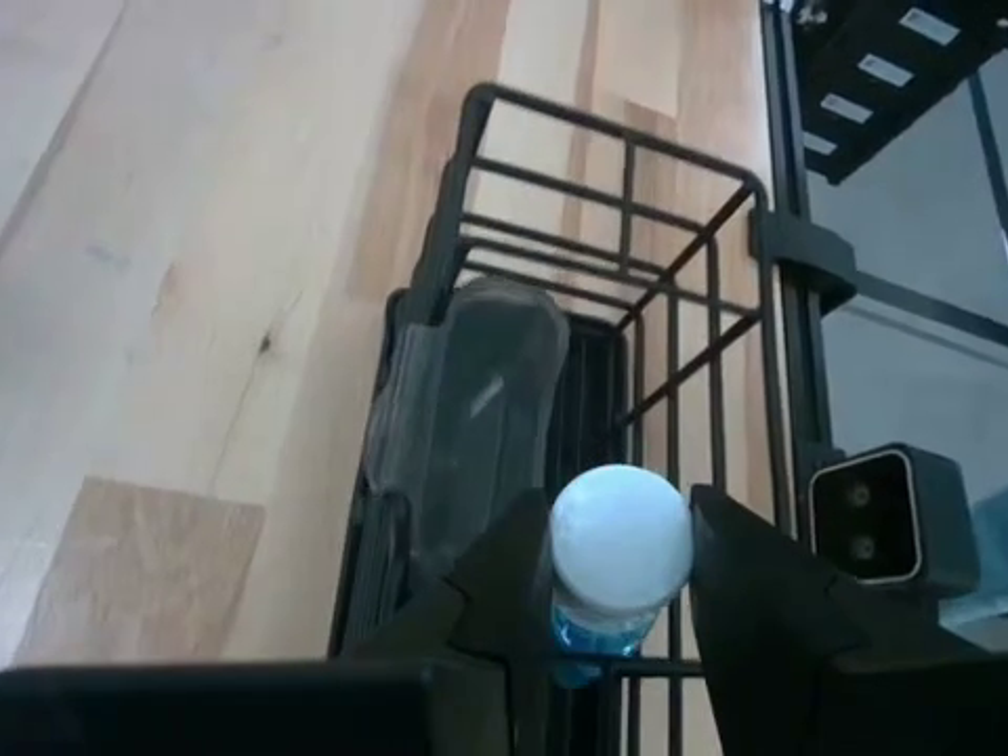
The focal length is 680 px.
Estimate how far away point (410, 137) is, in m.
0.26
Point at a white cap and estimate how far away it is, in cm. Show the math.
Position in the image: (622, 542)
Endpoints: (621, 465), (621, 612)
Span in pixels = 612 - 465 = 147 px
True span ~ 2.1 cm
Depth = focal length * true span / span in pixels = 680 * 2.1 / 147 = 9.7 cm
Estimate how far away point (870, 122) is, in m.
0.57
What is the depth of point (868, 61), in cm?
52.5
